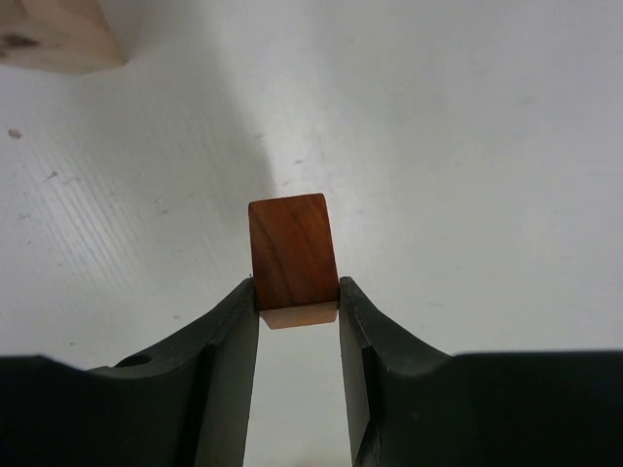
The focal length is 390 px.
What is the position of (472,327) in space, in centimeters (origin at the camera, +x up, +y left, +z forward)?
(-6.8, -11.9, 28.7)

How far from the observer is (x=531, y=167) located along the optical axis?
0.250 meters

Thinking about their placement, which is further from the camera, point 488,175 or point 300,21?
point 488,175

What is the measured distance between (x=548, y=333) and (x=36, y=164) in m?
0.365

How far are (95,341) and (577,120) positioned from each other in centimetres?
33.4

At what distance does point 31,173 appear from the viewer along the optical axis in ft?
0.646

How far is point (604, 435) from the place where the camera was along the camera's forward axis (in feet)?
0.096

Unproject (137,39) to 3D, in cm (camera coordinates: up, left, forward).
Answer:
(9.6, 8.6, 18.6)

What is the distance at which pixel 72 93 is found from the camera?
188mm

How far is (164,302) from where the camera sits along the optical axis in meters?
0.235

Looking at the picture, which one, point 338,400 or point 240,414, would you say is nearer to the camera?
point 240,414

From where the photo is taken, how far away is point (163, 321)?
23.9cm

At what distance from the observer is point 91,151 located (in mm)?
199

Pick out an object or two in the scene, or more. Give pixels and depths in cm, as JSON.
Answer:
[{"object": "reddish-brown block", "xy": [293, 248], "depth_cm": 14.4}]

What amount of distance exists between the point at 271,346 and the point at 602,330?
0.272m

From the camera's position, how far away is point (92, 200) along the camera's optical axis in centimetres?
20.7

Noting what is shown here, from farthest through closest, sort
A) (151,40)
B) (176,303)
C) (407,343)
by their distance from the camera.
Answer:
1. (176,303)
2. (151,40)
3. (407,343)

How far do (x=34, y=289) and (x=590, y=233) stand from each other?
36.7 cm
